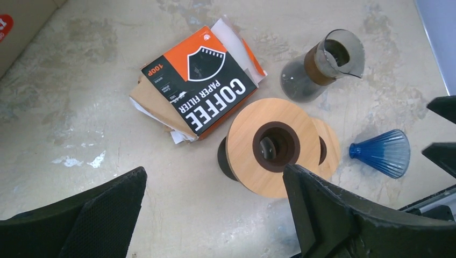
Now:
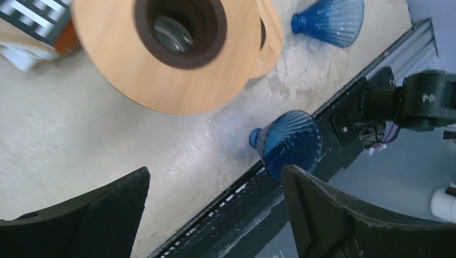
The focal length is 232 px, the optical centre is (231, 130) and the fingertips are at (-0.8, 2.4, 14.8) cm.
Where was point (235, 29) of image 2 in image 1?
[303, 156]
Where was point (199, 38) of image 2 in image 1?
[281, 155]
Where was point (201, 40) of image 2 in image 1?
[282, 157]
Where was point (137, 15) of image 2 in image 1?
[256, 138]
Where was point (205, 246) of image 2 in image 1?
out of view
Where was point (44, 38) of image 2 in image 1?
[195, 131]
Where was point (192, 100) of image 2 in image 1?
[269, 190]
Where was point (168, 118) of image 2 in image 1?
[241, 194]
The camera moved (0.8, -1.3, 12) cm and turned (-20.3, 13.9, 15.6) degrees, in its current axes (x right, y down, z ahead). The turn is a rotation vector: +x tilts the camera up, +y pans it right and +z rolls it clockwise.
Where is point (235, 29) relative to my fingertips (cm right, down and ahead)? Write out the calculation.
In image 1: (303, 156)
Lens distortion: small
Without the rotation = (303, 156) rotated by (20.3, -13.9, -15.6) degrees = (239, 61)
Disparity in y = 61 − 29 = 32 px
Pixels from centre = 61 − 130 = -69 px
Depth = (focal length × move down − pixels from centre × move ahead) / disparity = (232 × (-1.3) − (-69) × 12) / 32 = (-301.6 − (-828)) / 32 = 526.4 / 32 = 16.4 cm
Right of the camera = (x − centre x) × depth / focal length = (235 − 231) × 16.4 / 232 = 0.3 cm
Down from the camera = (y − centre y) × depth / focal length = (29 − 130) × 16.4 / 232 = -7.1 cm
From the fingertips = (right, down, depth) − fingertips = (0.3, -7.1, 16.4) − (-0.8, 2.4, 14.8) = (1.1, -9.5, 1.6) cm
Is that point where the fingertips would close? no
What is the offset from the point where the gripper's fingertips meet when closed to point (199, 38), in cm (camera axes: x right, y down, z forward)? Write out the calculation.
In image 1: (281, 155)
Lens distortion: small
Without the rotation = (281, 155) rotated by (20.3, -13.9, -15.6) degrees = (218, 66)
Disparity in y = 66 − 38 = 28 px
Pixels from centre = 66 − 130 = -64 px
Depth = (focal length × move down − pixels from centre × move ahead) / disparity = (232 × (-1.3) − (-64) × 12) / 28 = (-301.6 − (-768)) / 28 = 466.4 / 28 = 16.7 cm
Right of the camera = (x − centre x) × depth / focal length = (199 − 231) × 16.7 / 232 = -2.3 cm
Down from the camera = (y − centre y) × depth / focal length = (38 − 130) × 16.7 / 232 = -6.6 cm
From the fingertips = (right, down, depth) − fingertips = (-2.3, -6.6, 16.7) − (-0.8, 2.4, 14.8) = (-1.5, -9.0, 1.9) cm
Is that point where the fingertips would close? no
